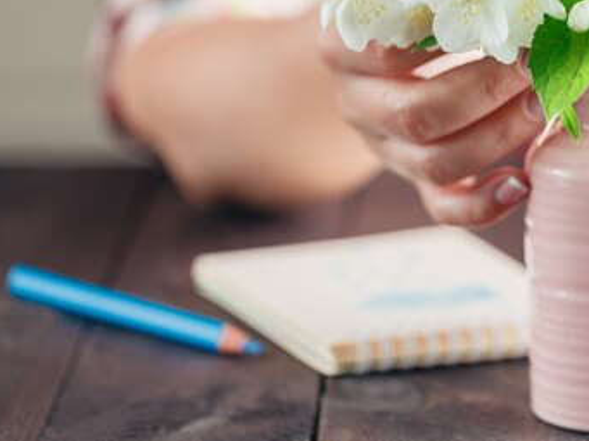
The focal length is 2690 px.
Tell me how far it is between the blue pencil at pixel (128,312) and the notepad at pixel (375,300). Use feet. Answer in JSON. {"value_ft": 0.4}
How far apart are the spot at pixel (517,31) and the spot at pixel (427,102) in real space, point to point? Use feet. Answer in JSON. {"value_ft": 0.4}
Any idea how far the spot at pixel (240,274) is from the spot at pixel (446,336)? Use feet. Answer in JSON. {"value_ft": 0.5}
